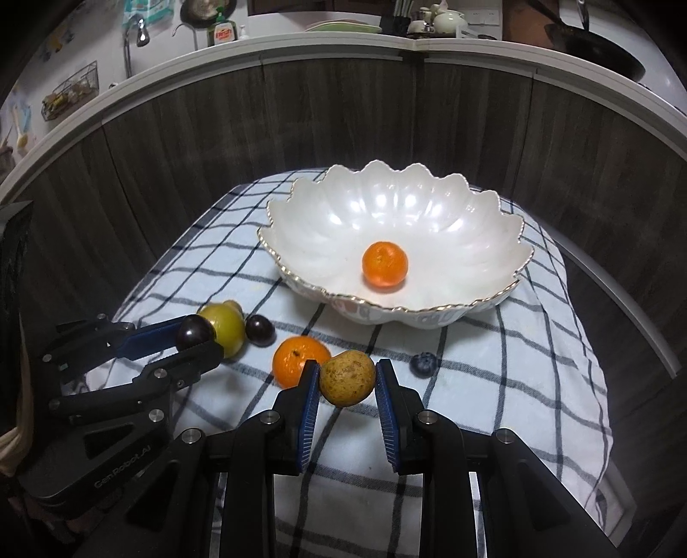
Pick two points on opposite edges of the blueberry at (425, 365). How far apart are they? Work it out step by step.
Real size: about 2.3 cm
Edges: (409, 365), (438, 365)
Size in the image = 438 - 409 = 29 px
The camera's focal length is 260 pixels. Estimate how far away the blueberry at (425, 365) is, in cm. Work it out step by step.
Distance = focal length * real size / size in the image = 260 * 2.3 / 29 = 20.6 cm
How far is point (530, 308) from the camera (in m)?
0.234
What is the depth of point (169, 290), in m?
0.280
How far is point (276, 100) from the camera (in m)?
0.482
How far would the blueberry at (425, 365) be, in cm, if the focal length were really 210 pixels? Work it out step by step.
Distance = focal length * real size / size in the image = 210 * 2.3 / 29 = 16.7 cm
